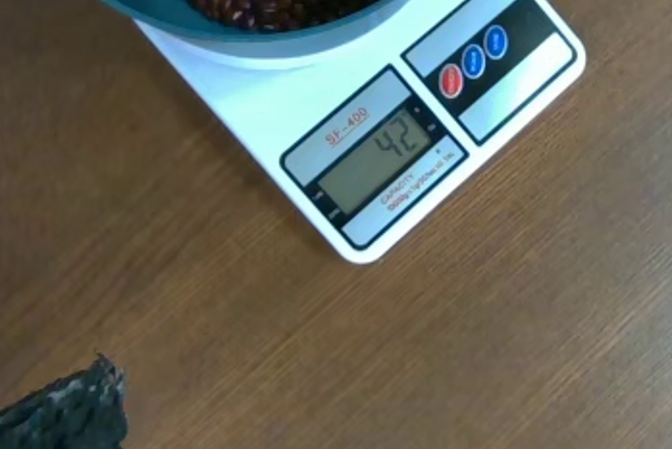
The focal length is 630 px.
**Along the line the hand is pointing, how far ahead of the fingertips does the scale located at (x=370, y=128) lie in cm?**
19.8

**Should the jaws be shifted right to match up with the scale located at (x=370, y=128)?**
no

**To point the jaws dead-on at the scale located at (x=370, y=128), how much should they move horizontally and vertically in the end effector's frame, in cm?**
2.4 to the left; 2.8 down

